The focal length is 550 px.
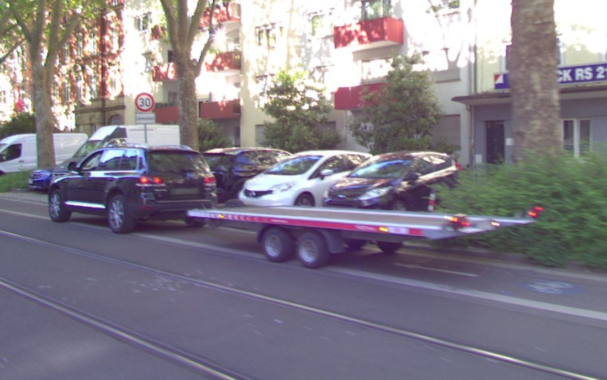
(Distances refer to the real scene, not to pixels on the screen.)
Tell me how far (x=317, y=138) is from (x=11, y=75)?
141 feet

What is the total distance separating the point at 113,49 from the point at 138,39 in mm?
4256

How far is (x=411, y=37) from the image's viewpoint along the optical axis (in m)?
23.9

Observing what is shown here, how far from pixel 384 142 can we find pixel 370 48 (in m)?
4.80

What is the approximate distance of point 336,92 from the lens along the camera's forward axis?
25.5 m

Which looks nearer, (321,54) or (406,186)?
(406,186)

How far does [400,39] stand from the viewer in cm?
2412

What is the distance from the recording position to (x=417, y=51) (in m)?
23.7

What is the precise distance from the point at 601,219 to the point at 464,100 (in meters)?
15.6

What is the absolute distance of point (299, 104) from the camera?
83.9 ft

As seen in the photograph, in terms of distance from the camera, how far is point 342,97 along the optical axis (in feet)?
83.0

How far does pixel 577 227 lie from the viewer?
752cm

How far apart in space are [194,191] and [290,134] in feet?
45.0

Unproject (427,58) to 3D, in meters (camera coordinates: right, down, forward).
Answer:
(5.44, -5.57, 23.51)

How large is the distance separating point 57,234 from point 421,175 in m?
7.67

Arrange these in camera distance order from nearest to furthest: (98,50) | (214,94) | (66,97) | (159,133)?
1. (159,133)
2. (214,94)
3. (98,50)
4. (66,97)

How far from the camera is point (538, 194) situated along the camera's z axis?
26.6ft

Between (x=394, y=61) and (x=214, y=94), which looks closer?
(x=394, y=61)

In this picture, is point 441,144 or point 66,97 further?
point 66,97

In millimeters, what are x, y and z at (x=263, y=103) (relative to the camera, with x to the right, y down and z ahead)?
(-2233, -4807, 31390)

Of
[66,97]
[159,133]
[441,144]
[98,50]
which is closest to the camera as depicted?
[441,144]

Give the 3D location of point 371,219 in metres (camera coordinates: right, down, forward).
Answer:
(1.02, 0.42, 8.17)

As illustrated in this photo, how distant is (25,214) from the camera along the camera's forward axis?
53.6 feet
